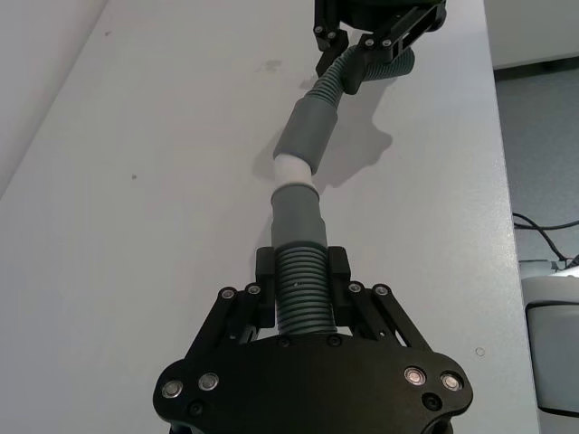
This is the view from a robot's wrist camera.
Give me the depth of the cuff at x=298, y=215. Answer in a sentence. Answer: The cuff at x=298, y=215 is at a depth of 16.4cm.
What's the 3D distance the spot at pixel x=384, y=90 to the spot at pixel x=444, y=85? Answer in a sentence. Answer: The actual distance between the spot at pixel x=384, y=90 and the spot at pixel x=444, y=85 is close to 5.3cm.
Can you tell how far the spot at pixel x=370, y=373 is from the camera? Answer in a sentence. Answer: The spot at pixel x=370, y=373 sits 9.7cm from the camera.
